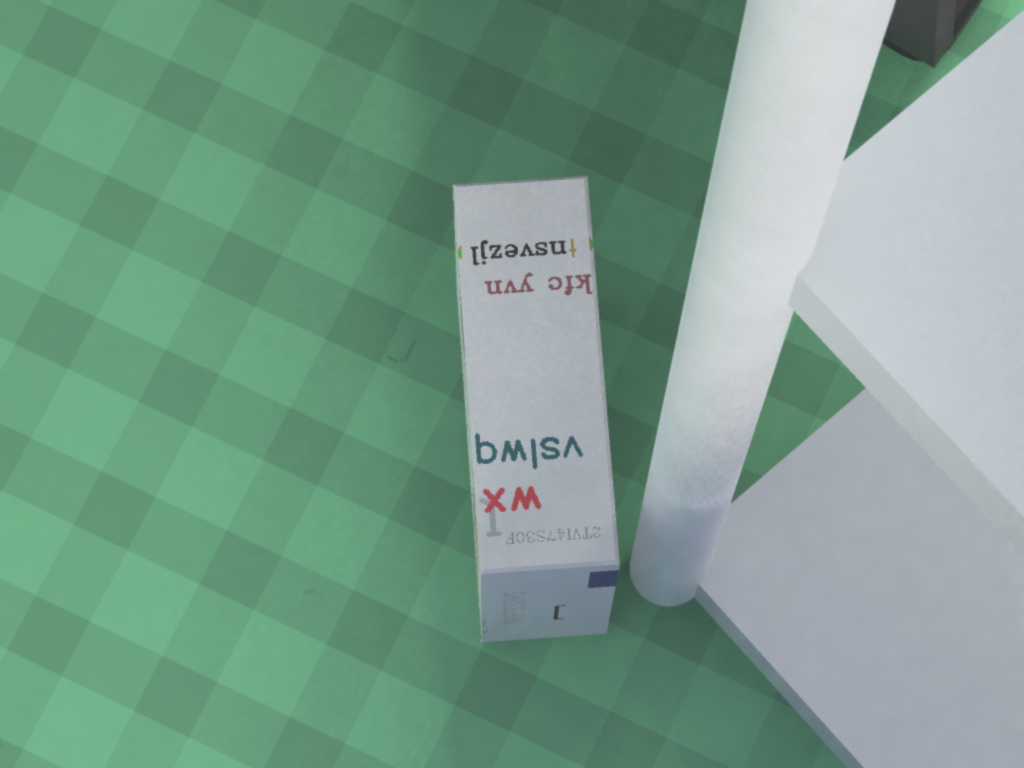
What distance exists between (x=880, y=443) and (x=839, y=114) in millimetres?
300

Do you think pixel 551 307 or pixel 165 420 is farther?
pixel 165 420

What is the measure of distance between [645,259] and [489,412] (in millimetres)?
101

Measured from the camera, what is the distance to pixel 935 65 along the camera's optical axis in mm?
710

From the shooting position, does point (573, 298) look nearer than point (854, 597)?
Yes

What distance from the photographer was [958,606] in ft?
2.198

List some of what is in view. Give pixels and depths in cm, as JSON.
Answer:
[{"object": "box", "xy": [535, 408], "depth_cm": 61.9}]

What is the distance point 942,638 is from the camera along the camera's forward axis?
0.668m

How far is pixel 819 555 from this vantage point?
26.49 inches

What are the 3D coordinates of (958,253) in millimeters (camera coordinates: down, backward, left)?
(-20, -456, -67)

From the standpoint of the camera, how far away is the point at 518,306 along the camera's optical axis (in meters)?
0.625

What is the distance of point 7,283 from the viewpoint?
70.4 cm

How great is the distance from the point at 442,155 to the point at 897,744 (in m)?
0.174

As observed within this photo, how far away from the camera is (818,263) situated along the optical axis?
45.5 centimetres

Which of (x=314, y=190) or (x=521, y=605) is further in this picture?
(x=314, y=190)

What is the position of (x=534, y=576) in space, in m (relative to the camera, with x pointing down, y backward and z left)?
(0.039, -0.617, -0.005)

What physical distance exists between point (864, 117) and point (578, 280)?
121 millimetres

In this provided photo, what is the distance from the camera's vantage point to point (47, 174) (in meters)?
0.712
